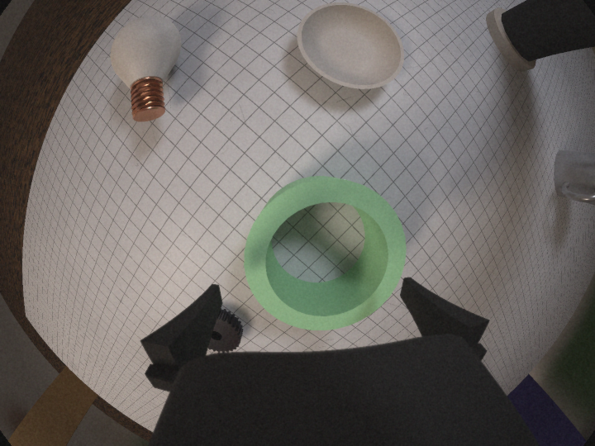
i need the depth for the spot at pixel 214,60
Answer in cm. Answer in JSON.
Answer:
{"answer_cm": 14.0}
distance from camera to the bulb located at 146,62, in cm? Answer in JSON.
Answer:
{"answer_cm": 9.9}
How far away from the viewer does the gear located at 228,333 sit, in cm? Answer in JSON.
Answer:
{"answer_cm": 18.1}
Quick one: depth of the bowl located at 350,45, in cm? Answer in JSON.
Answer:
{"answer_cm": 13.8}
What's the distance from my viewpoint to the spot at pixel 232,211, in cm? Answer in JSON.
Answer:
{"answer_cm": 17.1}
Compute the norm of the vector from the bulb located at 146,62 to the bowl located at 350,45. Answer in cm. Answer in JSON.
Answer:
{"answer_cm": 15.2}
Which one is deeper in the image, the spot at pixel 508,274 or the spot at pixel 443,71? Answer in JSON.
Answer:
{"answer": "spot at pixel 508,274"}
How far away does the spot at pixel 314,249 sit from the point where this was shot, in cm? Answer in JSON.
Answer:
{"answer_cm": 18.0}
